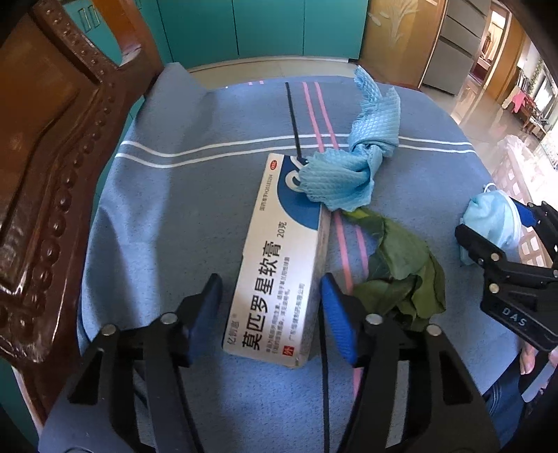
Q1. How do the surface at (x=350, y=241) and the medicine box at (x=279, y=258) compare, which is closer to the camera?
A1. medicine box at (x=279, y=258)

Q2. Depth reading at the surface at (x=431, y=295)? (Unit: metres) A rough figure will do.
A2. 0.10

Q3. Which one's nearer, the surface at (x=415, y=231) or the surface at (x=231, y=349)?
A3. surface at (x=231, y=349)

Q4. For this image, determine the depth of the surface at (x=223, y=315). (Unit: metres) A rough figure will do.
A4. 0.12

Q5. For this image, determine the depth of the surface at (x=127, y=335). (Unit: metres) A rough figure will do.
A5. 0.07

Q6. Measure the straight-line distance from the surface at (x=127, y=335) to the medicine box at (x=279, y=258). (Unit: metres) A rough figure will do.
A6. 0.09

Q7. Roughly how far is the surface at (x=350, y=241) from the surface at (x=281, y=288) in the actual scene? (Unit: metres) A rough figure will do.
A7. 0.06

